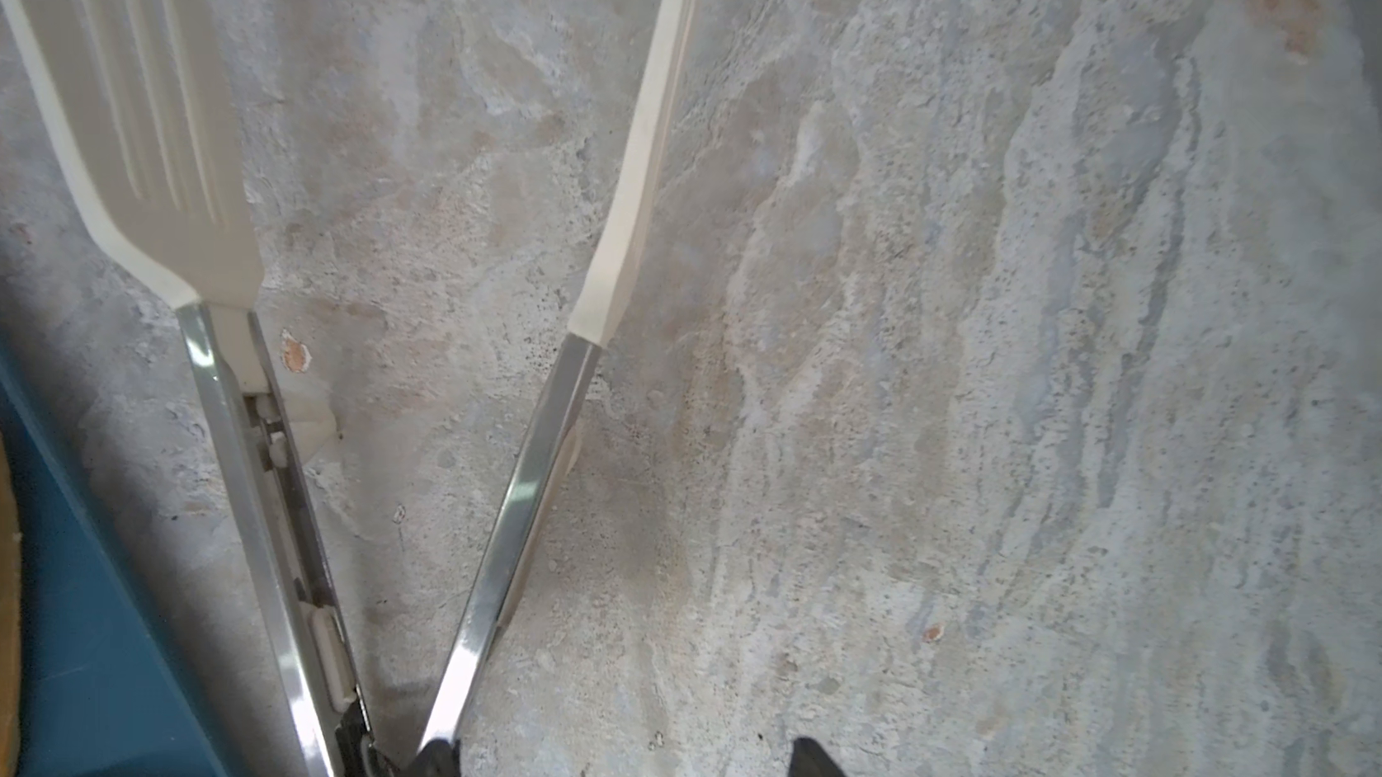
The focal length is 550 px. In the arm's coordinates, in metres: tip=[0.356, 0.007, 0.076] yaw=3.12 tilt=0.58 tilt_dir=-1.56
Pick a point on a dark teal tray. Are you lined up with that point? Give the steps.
Dark teal tray: at (129, 769)
Where the gripper would land: (606, 671)
Error right in the image ≈ -0.131 m
Error up in the image ≈ -0.023 m
Image right, in the arm's axes = (cos(yaw), sin(yaw)) = (cos(3.12), sin(3.12)) = (-1.000, 0.022)
Image up, in the arm's axes = (-sin(yaw), cos(yaw)) = (-0.022, -1.000)
Move = error right × image right + error up × image up = -0.131 × (-1.000, 0.022) + (-0.023) × (-0.022, -1.000) = (0.132, 0.020) m
New position = tip + move = (0.356, 0.007) + (0.132, 0.020) = (0.488, 0.027) m
Length of the move = √(0.132² + 0.020²) = 0.134 m
Lined up (within 0.02 m)? 0.134 ≥ 0.02, so no
